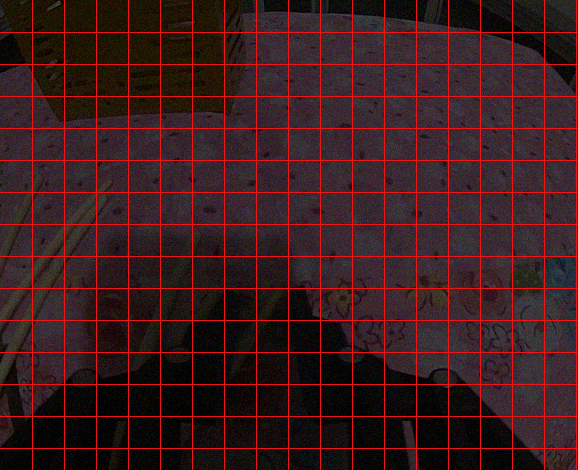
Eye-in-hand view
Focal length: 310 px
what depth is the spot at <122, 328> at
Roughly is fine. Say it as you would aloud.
one hundred eighteen millimetres
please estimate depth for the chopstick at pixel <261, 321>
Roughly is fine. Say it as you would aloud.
one hundred twenty-four millimetres
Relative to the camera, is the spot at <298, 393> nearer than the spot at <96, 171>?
yes
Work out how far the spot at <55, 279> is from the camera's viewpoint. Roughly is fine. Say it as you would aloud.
one hundred twenty-six millimetres
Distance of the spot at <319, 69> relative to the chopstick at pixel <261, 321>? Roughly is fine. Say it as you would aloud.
one hundred eighty-six millimetres
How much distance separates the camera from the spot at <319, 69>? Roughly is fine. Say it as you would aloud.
two hundred fourteen millimetres
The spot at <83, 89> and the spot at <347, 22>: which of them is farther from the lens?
the spot at <347, 22>
